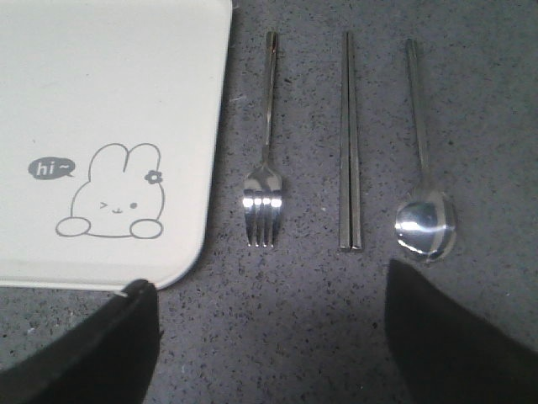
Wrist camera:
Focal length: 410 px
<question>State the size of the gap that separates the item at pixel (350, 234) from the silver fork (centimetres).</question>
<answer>3.7 centimetres</answer>
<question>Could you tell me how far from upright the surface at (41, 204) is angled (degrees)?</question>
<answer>90 deg</answer>
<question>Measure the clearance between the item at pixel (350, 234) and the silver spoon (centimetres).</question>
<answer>2.1 centimetres</answer>
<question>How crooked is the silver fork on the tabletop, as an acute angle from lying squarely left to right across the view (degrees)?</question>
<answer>89 deg</answer>
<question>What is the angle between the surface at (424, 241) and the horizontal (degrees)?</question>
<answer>3 deg</answer>
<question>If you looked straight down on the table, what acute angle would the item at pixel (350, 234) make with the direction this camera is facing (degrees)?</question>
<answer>7 deg</answer>
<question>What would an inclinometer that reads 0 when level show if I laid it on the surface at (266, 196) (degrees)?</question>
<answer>3 deg</answer>
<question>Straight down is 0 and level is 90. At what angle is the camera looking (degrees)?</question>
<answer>26 deg</answer>
